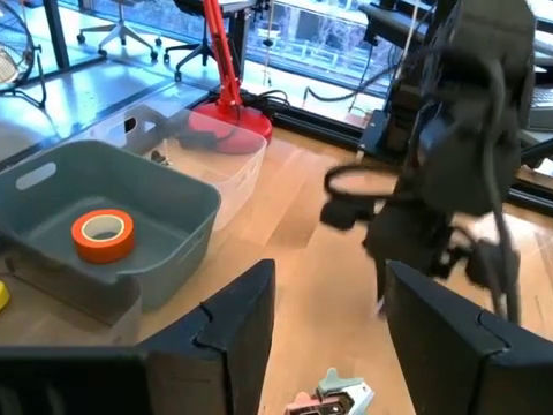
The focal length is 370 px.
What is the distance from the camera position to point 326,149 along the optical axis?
0.690 m

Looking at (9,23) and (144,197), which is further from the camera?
(9,23)

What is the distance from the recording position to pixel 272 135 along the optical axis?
0.698 m

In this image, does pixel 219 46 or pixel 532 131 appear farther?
pixel 532 131

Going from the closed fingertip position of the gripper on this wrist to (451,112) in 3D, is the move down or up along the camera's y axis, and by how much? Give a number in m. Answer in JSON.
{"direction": "up", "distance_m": 0.083}

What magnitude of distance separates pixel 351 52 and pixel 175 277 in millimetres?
3224

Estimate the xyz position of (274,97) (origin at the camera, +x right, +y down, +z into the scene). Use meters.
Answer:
(-0.003, -0.218, 0.742)

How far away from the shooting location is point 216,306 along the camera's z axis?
0.075 metres

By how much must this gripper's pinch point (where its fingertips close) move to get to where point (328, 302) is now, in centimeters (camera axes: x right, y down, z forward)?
(4.3, 8.6, 30.4)

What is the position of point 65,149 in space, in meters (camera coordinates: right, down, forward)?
(-0.240, -0.066, 0.434)

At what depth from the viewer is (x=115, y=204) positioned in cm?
48.3

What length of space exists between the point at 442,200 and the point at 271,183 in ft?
1.165

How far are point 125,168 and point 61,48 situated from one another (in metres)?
2.790

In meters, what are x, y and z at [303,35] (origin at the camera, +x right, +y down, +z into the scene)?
(0.235, -1.483, 3.210)

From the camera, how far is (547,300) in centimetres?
46.4

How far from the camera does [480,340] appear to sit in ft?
0.198

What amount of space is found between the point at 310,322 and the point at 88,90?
2682mm

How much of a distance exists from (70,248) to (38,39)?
2.898m

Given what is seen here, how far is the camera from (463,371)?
63 mm

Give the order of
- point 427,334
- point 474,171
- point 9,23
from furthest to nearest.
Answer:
point 9,23, point 474,171, point 427,334

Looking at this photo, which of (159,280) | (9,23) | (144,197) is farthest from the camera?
(9,23)

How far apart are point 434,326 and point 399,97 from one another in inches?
23.22

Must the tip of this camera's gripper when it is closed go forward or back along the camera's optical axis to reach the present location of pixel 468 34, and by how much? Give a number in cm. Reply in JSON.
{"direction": "forward", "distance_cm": 14.6}

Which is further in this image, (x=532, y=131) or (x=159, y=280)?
(x=532, y=131)

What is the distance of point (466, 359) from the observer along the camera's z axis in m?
0.062

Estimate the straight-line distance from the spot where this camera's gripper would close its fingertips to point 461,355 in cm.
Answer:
4.9

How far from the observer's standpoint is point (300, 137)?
2.318 feet
